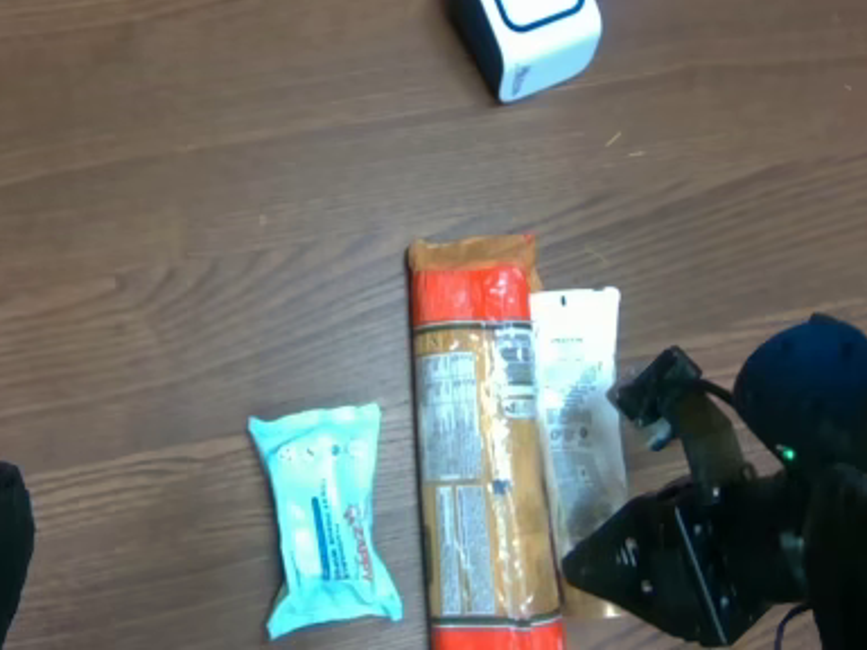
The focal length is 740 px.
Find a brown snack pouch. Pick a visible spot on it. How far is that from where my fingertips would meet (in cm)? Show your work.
Where the fingertips would meet: at (400, 505), depth ≈ 9.5 cm
Brown snack pouch: at (473, 276), depth ≈ 50.6 cm
Ahead = object depth − fingertip depth = 50.6 − 9.5 = 41.1 cm
Right of the fingertips ≈ 4.6 cm
Down from the fingertips ≈ -1.3 cm
Straight-line distance = √(ahead² + right² + down²) = √(41.1² + 4.6² + (-1.3)²) = 41.4 cm
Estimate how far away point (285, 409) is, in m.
0.497
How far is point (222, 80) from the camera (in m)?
0.575
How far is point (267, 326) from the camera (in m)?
0.514
